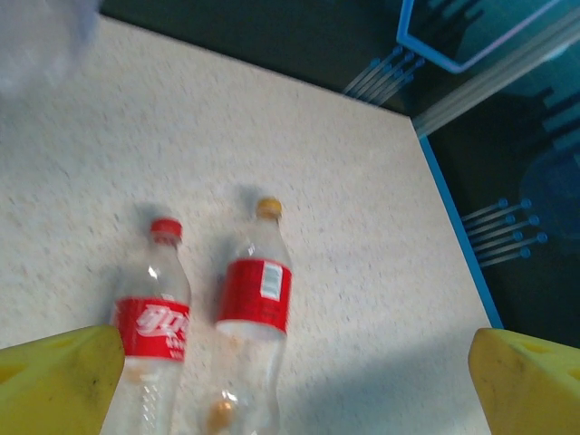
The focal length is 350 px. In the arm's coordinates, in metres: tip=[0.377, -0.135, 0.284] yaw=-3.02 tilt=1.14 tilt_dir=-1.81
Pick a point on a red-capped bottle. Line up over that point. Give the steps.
Red-capped bottle: at (154, 294)
Where the gripper would land: (92, 397)
Error right in the picture ~ 0.015 m
Error up in the picture ~ 0.073 m
Picture right, in the arm's axes = (cos(yaw), sin(yaw)) = (cos(-3.02), sin(-3.02)) = (-0.993, -0.121)
Picture up, in the arm's axes = (-sin(yaw), cos(yaw)) = (0.121, -0.993)
Move = error right * picture right + error up * picture up = 0.015 * (-0.993, -0.121) + 0.073 * (0.121, -0.993) = (-0.006, -0.074) m
New position = tip + move = (0.377, -0.135) + (-0.006, -0.074) = (0.371, -0.209) m
Length of the move = sqrt((-0.006)**2 + (-0.074)**2) = 0.074 m
Lined up before moving (within 0.02 m)? 0.074 >= 0.02, so no
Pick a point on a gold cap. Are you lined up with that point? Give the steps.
Gold cap: at (268, 207)
Where the gripper would land: (92, 397)
Error right in the picture ~ 0.122 m
Error up in the picture ~ 0.201 m
Picture right, in the arm's axes = (cos(yaw), sin(yaw)) = (cos(-3.02), sin(-3.02)) = (-0.993, -0.121)
Picture up, in the arm's axes = (-sin(yaw), cos(yaw)) = (0.121, -0.993)
Move = error right * picture right + error up * picture up = 0.122 * (-0.993, -0.121) + 0.201 * (0.121, -0.993) = (-0.097, -0.214) m
New position = tip + move = (0.377, -0.135) + (-0.097, -0.214) = (0.280, -0.349) m
Length of the move = sqrt((-0.097)**2 + (-0.214)**2) = 0.235 m
Lined up (within 0.02 m)? 0.235 >= 0.02, so no
